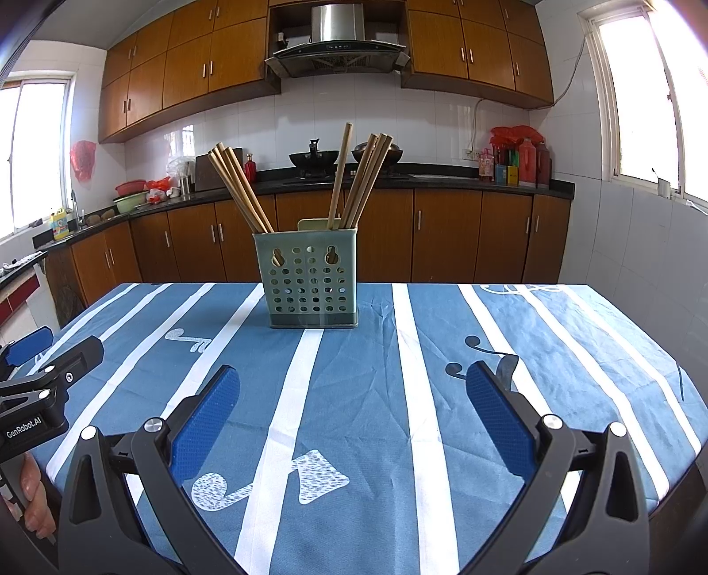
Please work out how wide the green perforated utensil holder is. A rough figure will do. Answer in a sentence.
The width across the green perforated utensil holder works out to 13 cm.

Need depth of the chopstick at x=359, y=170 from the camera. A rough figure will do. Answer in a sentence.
Along the camera's viewing axis, the chopstick at x=359, y=170 is 28 cm out.

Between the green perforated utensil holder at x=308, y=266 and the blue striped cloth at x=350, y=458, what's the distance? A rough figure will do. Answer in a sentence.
Measured in 3D, the distance from the green perforated utensil holder at x=308, y=266 to the blue striped cloth at x=350, y=458 is 23 cm.

